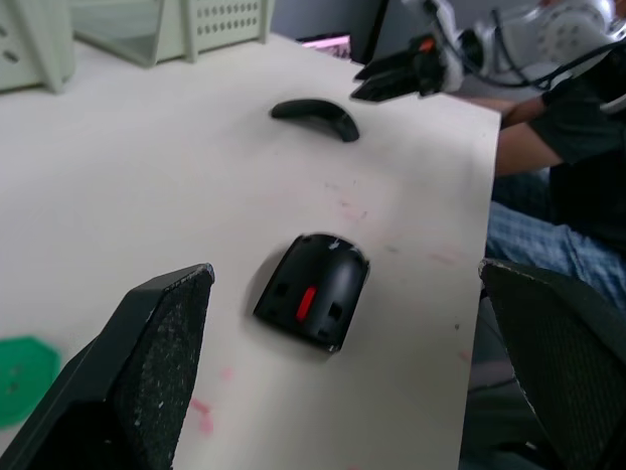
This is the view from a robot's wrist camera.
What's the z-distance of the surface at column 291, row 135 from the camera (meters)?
roughly 0.452 meters
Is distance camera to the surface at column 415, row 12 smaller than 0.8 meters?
yes
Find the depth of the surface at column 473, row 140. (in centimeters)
roughly 56.9 centimeters
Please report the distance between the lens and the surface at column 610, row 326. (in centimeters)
roughly 6.5 centimeters
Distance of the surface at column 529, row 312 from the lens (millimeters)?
roughly 81 millimeters
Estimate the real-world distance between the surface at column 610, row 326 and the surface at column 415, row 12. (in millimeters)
roughly 398 millimeters
